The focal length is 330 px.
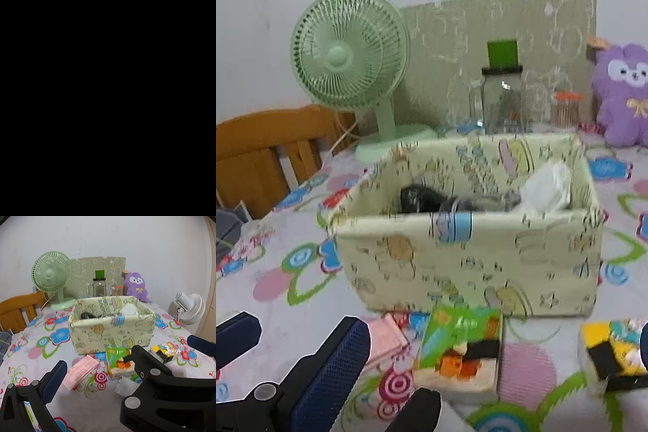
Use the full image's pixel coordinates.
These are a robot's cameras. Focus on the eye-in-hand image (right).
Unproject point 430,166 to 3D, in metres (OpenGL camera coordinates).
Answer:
(-0.002, 0.052, -0.357)

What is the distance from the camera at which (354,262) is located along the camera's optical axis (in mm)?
247

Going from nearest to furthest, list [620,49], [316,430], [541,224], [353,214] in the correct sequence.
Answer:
[316,430], [541,224], [353,214], [620,49]

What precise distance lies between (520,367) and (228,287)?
1.212 ft

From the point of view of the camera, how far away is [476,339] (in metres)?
0.22

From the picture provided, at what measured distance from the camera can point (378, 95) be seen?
21.22 inches

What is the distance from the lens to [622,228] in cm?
31.6

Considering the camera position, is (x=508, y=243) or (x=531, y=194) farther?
(x=531, y=194)

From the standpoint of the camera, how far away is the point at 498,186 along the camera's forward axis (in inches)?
13.58

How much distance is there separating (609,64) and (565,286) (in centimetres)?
48.4

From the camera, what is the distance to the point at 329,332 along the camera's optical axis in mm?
281

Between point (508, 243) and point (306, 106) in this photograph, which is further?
point (306, 106)

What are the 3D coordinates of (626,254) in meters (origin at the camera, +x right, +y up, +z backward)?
(0.184, -0.037, -0.279)

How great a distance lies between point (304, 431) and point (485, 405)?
0.518 feet

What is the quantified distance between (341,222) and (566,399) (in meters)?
0.20

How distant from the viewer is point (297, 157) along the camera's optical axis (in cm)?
87.3

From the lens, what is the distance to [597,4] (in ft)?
1.63
